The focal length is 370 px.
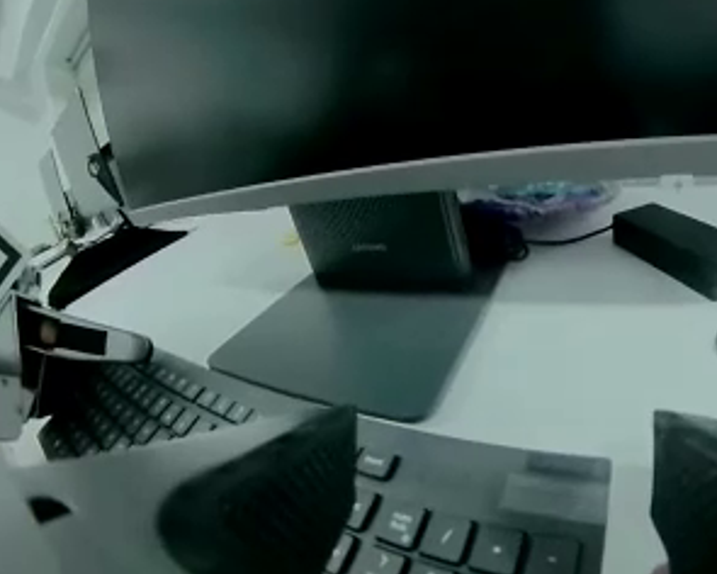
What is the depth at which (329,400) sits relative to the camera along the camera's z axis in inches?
9.26

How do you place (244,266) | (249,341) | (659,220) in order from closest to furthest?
1. (659,220)
2. (249,341)
3. (244,266)

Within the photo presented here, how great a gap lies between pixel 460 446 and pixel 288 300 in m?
0.261

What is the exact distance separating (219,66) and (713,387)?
0.360 m

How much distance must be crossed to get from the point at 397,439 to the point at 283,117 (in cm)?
18.9

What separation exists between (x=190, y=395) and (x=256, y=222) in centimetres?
58.7

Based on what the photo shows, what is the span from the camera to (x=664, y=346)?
0.554 ft

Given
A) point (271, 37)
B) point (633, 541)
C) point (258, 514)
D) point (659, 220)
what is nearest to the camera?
point (258, 514)

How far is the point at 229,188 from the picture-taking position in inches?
11.11

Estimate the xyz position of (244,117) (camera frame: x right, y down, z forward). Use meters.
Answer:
(-0.081, -0.108, 0.239)

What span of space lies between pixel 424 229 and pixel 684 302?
20.4 cm

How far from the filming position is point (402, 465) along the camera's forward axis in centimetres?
16.2

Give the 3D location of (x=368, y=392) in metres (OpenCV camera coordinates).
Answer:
(0.004, 0.064, 0.229)

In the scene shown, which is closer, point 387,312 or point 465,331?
point 465,331

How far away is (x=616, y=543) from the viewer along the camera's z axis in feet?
0.352

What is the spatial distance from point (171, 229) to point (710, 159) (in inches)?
43.30

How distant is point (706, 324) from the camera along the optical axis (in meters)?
0.164

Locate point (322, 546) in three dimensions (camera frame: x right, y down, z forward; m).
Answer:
(-0.012, 0.059, 0.081)

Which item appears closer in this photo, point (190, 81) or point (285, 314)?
point (190, 81)

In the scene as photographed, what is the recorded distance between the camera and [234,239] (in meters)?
0.734

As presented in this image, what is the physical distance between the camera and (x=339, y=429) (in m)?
0.092

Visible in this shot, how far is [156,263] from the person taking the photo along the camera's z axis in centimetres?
77.1

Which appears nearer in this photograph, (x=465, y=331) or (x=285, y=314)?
(x=465, y=331)
